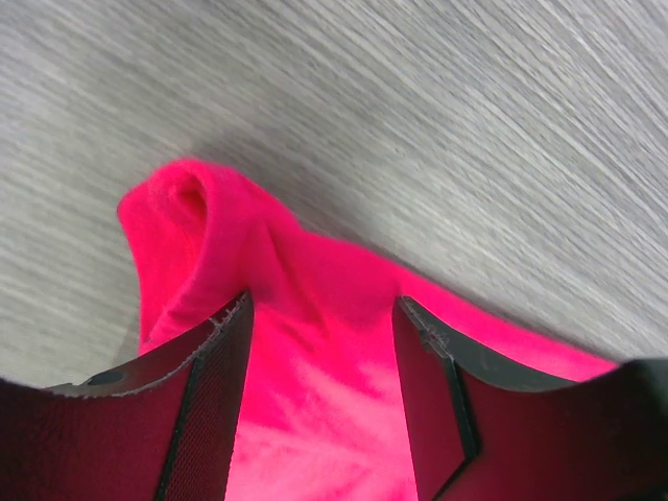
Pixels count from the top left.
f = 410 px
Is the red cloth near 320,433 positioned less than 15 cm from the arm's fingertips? yes
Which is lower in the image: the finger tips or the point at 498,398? the point at 498,398
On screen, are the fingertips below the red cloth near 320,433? no
